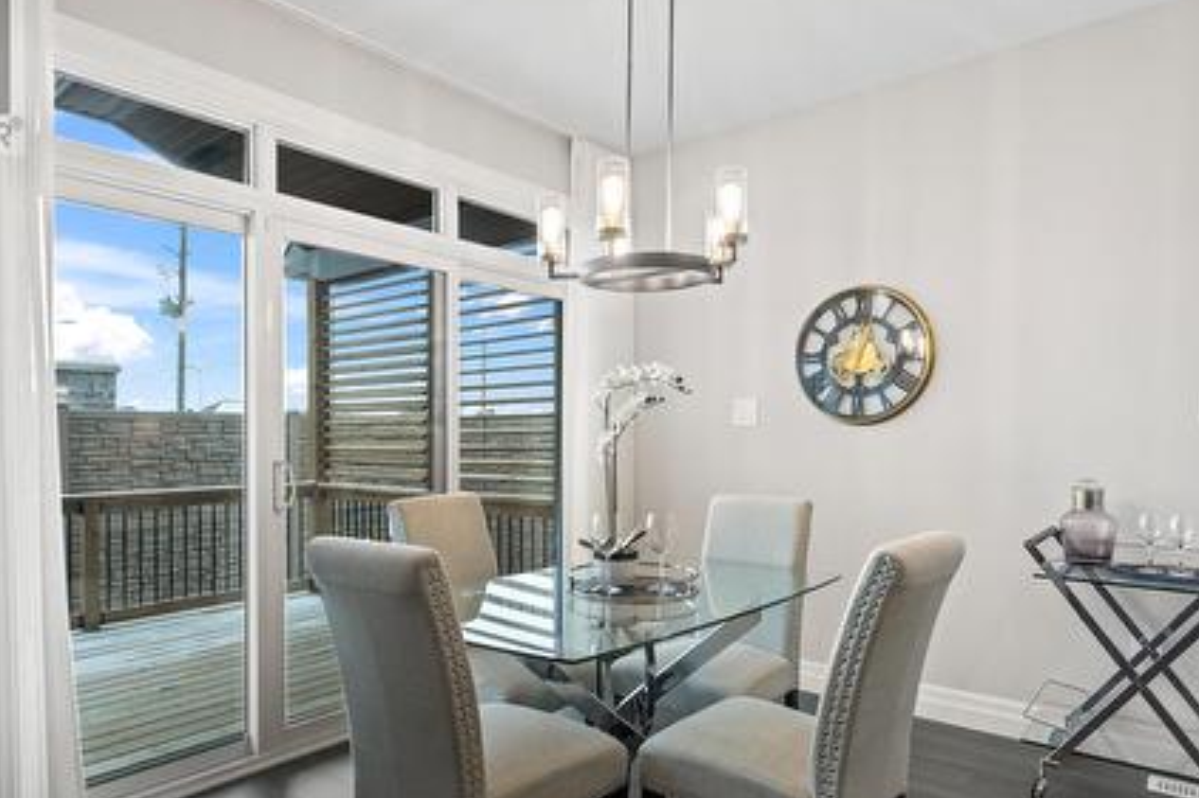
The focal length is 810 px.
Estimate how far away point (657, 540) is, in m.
2.840
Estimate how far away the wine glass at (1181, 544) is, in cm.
293.8
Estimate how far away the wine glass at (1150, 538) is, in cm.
294.0
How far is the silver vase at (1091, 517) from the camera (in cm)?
292.8
